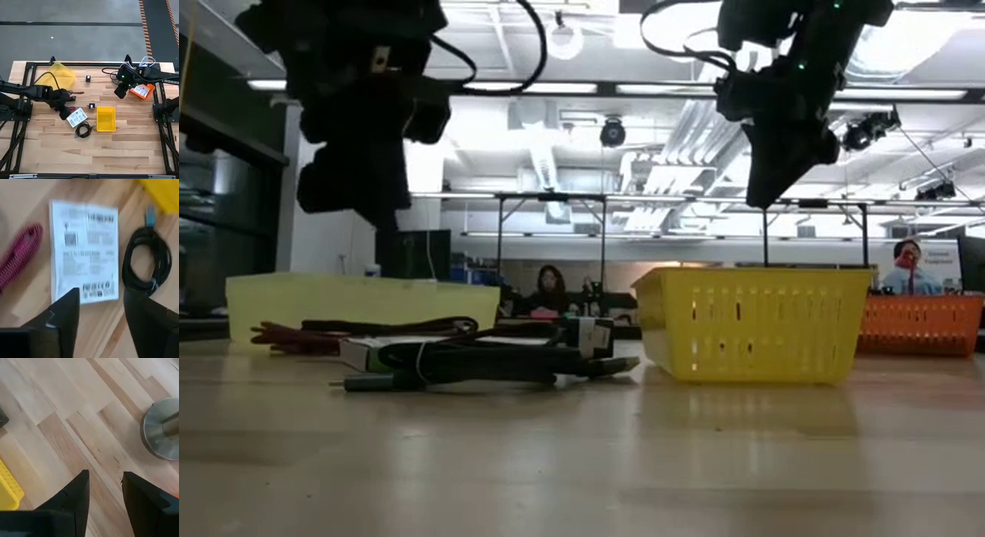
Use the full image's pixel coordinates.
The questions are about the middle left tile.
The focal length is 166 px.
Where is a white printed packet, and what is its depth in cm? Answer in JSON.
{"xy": [83, 251], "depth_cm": 20.3}
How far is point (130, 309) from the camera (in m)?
0.091
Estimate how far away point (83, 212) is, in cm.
20.1
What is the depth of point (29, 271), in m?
0.182
